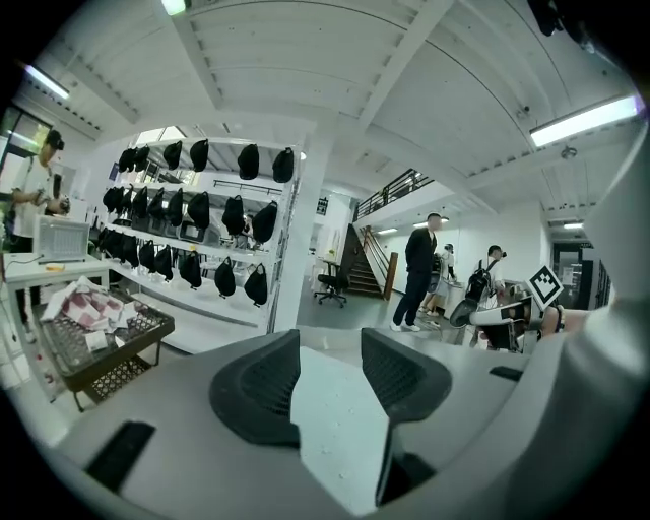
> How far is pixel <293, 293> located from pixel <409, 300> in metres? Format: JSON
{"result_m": 1.52}
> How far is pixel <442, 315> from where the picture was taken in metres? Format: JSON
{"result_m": 2.95}
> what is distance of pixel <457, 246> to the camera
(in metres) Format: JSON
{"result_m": 3.23}
